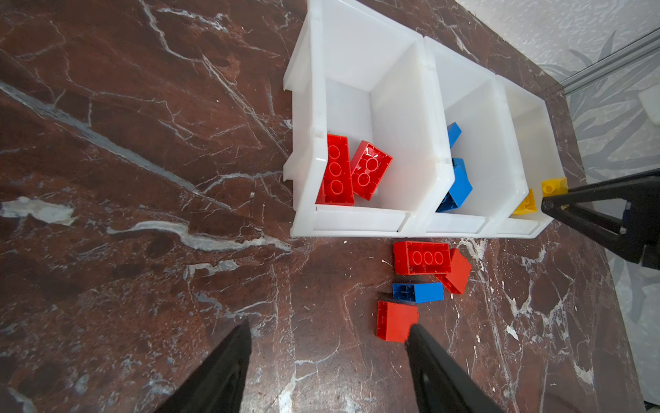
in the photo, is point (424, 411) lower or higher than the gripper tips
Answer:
lower
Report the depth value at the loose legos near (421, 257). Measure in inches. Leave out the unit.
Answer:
9.5
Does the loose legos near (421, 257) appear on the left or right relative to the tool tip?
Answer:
right
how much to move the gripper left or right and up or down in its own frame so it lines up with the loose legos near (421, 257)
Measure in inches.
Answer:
right by 3.9; down by 2.6
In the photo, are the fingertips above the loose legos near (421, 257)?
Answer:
no
